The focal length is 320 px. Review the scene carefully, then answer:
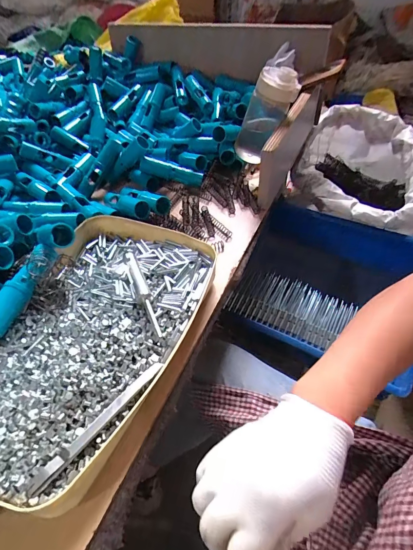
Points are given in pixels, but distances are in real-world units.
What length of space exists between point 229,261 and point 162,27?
1.932 ft

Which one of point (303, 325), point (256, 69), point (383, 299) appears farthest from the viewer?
point (256, 69)

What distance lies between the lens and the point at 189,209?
0.571 metres

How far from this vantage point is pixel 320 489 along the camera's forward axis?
0.221 meters

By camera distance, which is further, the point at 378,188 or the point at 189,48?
the point at 378,188

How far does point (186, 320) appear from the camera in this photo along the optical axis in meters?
0.360

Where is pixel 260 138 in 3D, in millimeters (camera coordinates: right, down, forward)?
(103, -261, 610)

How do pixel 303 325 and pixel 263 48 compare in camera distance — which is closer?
pixel 303 325

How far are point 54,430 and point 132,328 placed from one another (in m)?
0.118

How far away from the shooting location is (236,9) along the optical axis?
211.6 centimetres

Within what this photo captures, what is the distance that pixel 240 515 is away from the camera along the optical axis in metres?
0.212

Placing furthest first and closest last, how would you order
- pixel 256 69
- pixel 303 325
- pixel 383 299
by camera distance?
pixel 256 69
pixel 303 325
pixel 383 299

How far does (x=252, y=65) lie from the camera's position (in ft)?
2.761

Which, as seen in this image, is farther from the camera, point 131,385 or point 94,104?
point 94,104

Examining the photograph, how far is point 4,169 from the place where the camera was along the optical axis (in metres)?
0.563

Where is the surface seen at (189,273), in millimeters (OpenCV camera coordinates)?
(-22, -2, 407)

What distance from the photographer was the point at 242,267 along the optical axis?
0.476m

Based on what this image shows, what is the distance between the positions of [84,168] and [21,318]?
0.353 m

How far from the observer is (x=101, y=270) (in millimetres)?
443

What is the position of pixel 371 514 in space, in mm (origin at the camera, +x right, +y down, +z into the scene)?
(176, 256, 342)

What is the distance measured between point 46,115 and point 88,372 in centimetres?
64.1

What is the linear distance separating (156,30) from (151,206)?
19.07 inches

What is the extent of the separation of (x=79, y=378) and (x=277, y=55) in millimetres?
766
